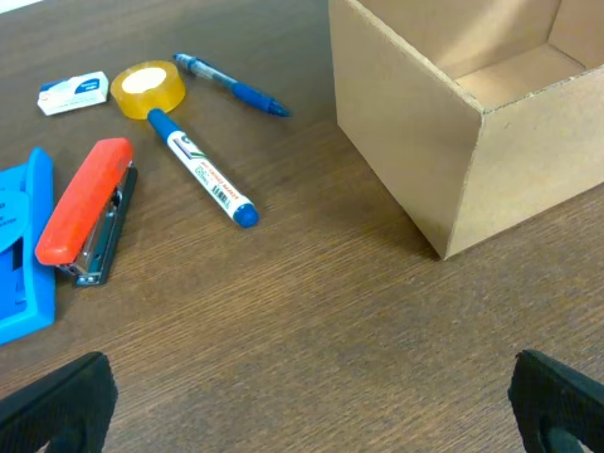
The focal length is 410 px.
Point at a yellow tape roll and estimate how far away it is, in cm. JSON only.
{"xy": [147, 87], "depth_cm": 32.1}
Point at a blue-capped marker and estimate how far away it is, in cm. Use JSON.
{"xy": [237, 205], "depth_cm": 24.9}
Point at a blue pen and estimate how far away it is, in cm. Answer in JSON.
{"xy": [254, 98], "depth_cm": 31.6}
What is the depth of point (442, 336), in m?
0.20
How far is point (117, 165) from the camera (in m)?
0.26
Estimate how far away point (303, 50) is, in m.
0.36
